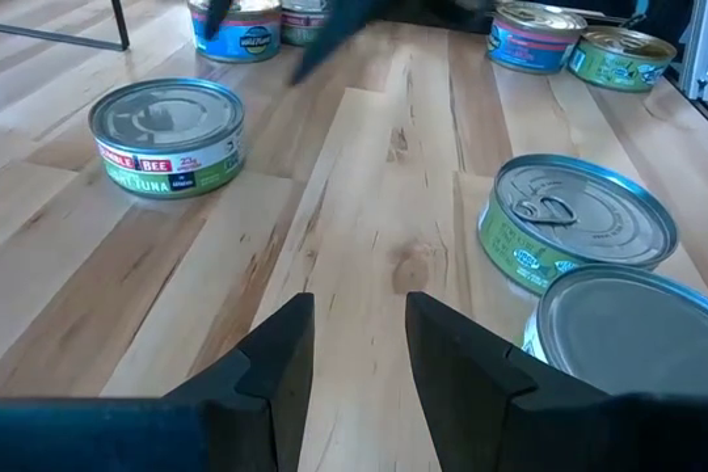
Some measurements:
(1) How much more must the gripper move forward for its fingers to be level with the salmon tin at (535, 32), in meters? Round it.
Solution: Something like 0.35 m.
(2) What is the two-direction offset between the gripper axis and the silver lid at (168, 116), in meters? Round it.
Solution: Shift 0.10 m to the left and 0.04 m up.
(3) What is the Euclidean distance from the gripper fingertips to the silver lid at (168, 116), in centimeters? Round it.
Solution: Approximately 18 cm.
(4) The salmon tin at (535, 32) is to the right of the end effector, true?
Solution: Yes
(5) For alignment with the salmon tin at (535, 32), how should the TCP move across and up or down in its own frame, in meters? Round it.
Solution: Aligning the claw with the salmon tin at (535, 32) in the gripper's frame takes 0.19 m to the right and 0.10 m up.
